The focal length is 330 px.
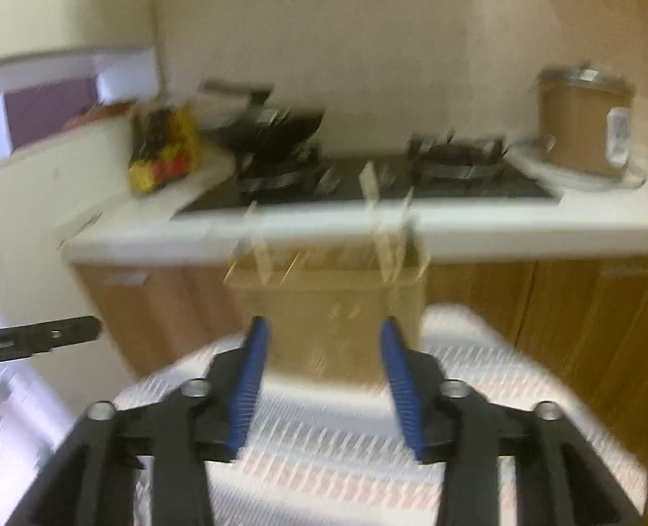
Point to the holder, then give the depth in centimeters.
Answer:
(327,307), 29.1 centimeters

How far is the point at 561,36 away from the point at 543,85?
36.4cm

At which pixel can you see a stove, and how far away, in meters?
[359, 179], 0.634 meters

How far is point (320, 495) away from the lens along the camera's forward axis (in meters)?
0.242

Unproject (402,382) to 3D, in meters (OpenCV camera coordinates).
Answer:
(0.022, 0.034, 0.087)

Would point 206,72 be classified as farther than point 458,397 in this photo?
Yes

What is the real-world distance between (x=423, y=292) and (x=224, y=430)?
9.25 inches

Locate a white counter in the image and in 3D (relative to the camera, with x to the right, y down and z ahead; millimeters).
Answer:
[540, 222], at (306, -55, 386)

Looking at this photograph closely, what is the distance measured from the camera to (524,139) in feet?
2.698

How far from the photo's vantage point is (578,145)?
1.717 ft

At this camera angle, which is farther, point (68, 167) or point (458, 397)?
point (68, 167)

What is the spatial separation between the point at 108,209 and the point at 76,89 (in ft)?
2.555

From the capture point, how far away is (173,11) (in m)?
0.804

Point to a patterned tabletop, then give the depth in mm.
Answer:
[338,476], 257 mm

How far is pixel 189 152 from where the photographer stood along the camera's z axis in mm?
1010

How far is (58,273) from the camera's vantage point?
0.622 metres

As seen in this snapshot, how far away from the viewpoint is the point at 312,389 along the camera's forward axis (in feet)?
1.167

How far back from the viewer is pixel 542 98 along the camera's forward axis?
1.917 feet

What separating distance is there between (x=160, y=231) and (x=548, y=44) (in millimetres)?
1164

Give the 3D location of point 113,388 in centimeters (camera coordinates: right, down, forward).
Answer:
(-62.8, 38.1, 77.6)
